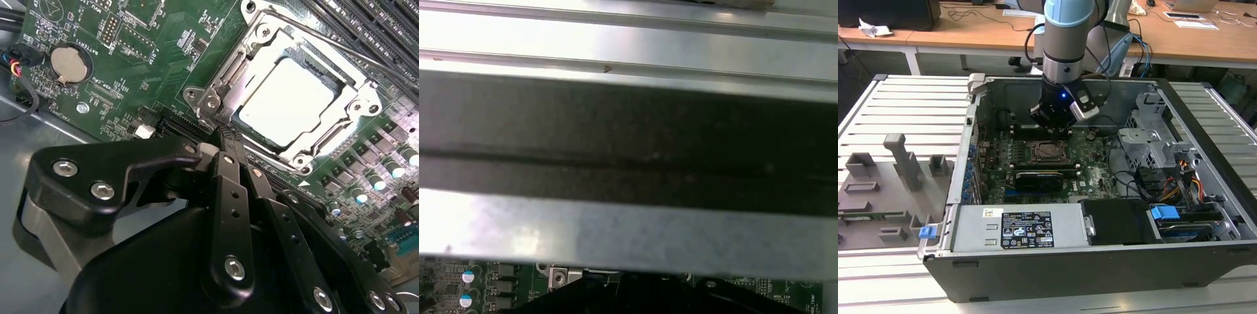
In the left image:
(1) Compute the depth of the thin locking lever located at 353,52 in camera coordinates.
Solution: 13.6 centimetres.
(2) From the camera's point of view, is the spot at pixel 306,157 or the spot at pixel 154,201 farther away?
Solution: That's the spot at pixel 306,157.
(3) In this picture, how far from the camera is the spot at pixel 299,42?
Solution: It's about 13.3 centimetres away.
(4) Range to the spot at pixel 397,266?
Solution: The spot at pixel 397,266 sits about 20.1 centimetres away.
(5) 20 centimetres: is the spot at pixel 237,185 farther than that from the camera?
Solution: No
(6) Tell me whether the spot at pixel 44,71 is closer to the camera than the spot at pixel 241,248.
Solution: No
